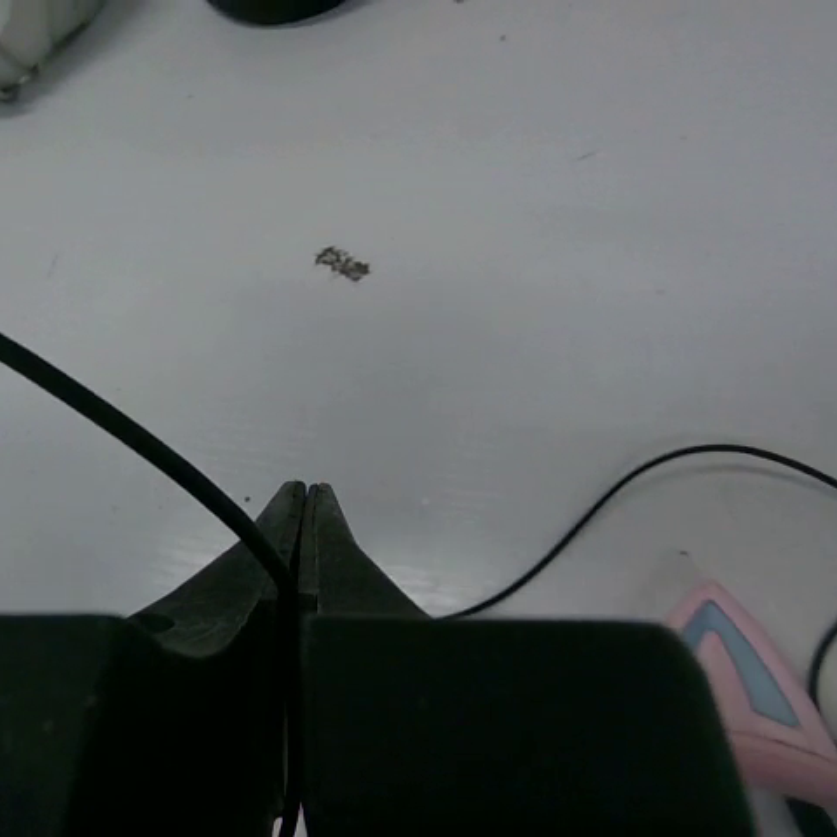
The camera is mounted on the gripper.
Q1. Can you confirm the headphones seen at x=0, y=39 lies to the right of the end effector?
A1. no

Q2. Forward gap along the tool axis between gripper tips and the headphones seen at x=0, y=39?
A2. Roughly 36.0 cm.

